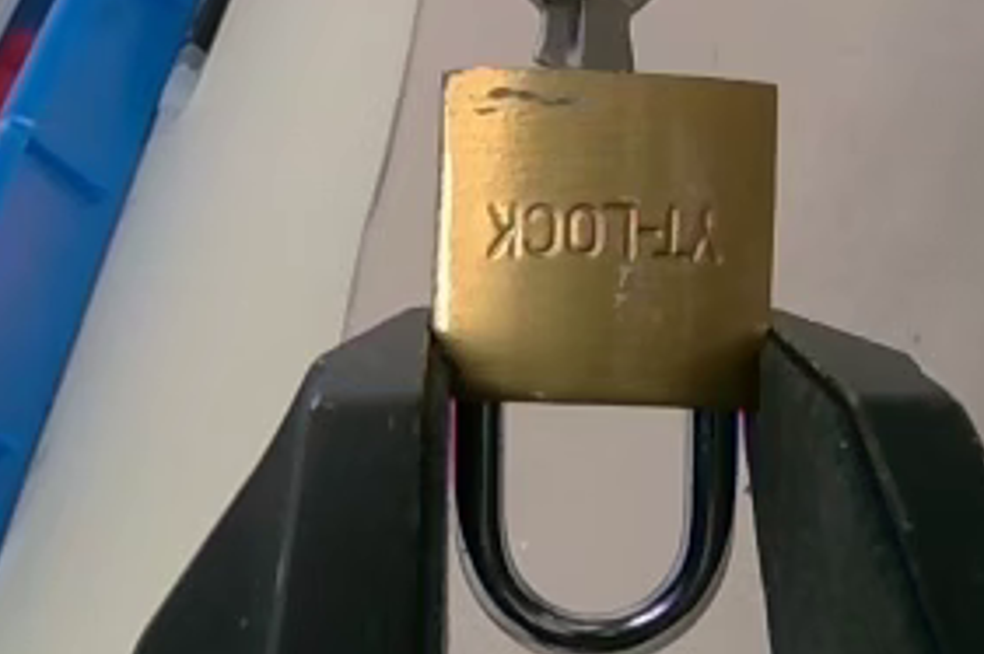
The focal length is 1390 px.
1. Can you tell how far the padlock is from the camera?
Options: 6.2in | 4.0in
4.0in
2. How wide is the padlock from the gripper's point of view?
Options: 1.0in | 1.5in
1.0in
